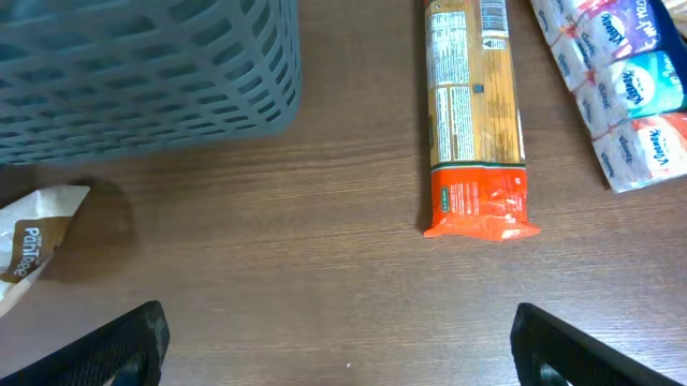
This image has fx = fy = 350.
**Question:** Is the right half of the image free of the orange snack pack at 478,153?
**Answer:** no

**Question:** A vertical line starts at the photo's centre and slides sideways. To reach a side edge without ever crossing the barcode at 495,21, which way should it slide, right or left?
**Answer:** left

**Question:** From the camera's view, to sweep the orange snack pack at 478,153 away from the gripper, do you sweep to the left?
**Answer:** no

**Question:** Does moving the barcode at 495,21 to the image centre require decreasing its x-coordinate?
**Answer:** yes

